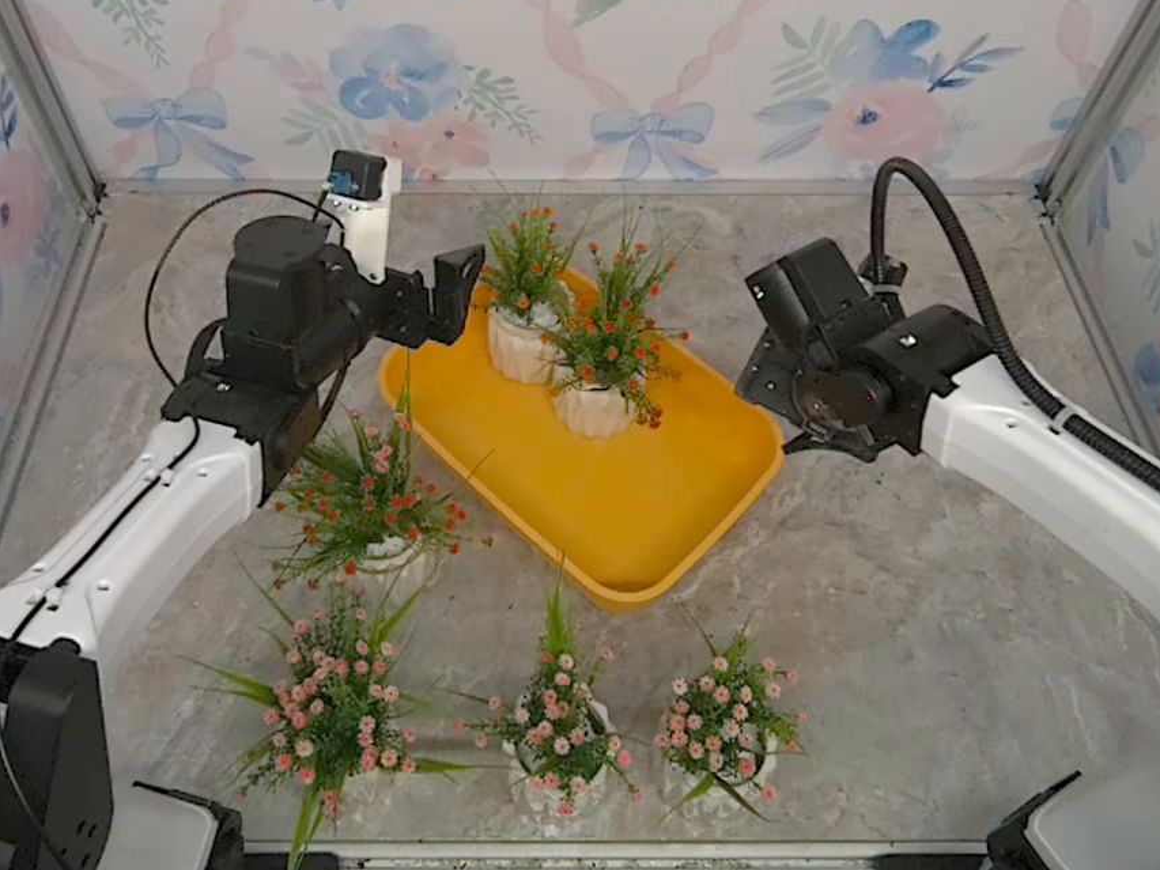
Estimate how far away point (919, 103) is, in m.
1.175
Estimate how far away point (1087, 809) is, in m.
0.603
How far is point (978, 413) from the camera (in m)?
0.556
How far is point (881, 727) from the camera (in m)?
0.844
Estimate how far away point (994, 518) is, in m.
0.965
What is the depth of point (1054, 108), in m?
1.182
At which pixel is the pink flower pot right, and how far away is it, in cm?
(718, 738), 69.1 cm
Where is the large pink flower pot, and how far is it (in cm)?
(337, 712), 69.3 cm
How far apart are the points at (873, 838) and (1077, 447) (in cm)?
44.0
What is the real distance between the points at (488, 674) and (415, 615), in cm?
8.5
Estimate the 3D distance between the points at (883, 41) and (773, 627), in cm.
63.5
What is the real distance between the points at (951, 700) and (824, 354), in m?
0.407
